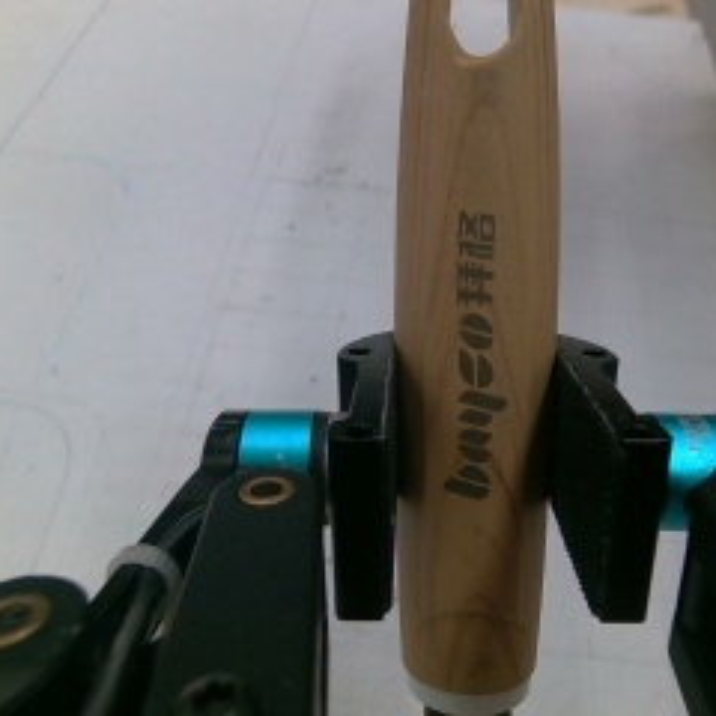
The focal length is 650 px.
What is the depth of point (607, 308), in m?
0.28
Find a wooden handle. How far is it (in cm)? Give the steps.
Pixel: (475, 222)
Endpoints: (398, 358), (550, 358)
Size in pixels = 550 - 398 = 152 px
True size: about 2.0 cm
Depth = focal length * true size / size in pixels = 650 * 2.0 / 152 = 8.6 cm
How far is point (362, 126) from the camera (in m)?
0.34
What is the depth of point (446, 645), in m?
0.09
